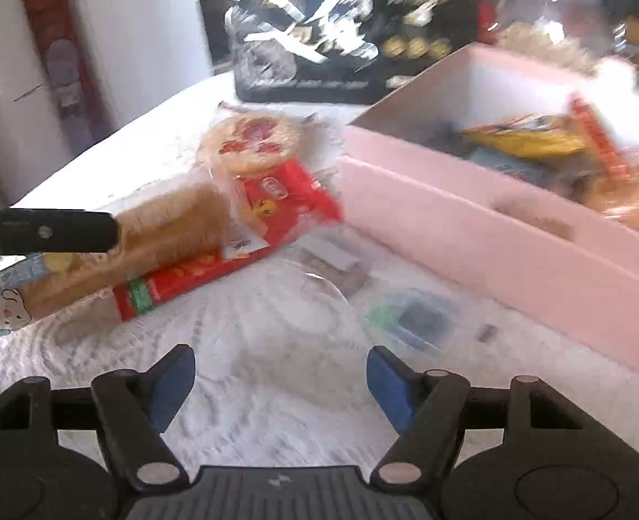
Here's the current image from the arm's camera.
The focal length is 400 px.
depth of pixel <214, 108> 39 cm.
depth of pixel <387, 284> 21 cm.
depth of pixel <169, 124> 38 cm.
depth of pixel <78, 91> 137 cm.
